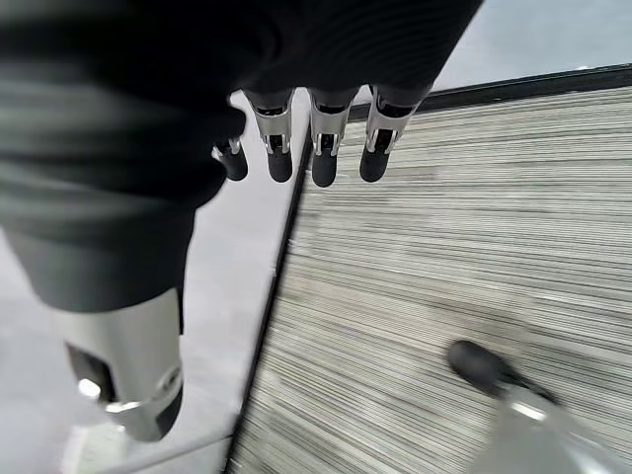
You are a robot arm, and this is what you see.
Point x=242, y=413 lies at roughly 30.6 inches from the camera.
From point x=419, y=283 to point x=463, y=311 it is 3.7 inches.
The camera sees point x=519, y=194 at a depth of 22.6 inches.
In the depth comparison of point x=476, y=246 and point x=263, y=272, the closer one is point x=476, y=246.
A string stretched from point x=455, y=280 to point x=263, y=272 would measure 16.7 inches.
